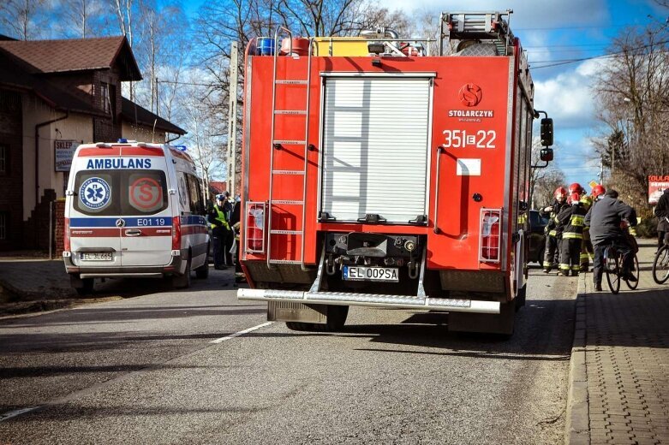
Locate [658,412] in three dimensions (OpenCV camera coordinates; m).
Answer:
(2.28, 1.34, 5.94)

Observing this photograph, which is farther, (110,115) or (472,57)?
(110,115)

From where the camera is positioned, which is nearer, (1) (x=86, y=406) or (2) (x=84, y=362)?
(1) (x=86, y=406)

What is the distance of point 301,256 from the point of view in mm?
8977

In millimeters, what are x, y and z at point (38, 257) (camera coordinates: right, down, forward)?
(-8979, 1054, 25594)

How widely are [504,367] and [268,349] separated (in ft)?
7.98

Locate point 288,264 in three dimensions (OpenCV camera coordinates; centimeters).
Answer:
(-50, 46, 905)

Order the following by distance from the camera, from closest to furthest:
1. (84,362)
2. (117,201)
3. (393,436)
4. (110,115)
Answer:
(393,436), (84,362), (117,201), (110,115)

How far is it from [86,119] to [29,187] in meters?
5.45

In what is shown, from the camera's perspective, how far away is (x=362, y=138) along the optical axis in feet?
29.2

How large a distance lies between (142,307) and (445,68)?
265 inches

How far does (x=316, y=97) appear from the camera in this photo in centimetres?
891

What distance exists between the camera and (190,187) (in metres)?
17.1

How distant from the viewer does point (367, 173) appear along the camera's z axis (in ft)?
29.2

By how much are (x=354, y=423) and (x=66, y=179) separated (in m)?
30.9

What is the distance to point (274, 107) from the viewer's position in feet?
29.3

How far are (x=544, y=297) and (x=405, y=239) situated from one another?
7437 millimetres

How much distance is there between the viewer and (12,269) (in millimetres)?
19766

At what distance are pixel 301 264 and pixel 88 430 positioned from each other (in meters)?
3.84

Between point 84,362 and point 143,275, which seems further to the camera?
point 143,275

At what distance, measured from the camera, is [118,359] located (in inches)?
320

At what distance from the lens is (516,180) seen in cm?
904

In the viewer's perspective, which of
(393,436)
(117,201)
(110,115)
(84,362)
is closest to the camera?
(393,436)
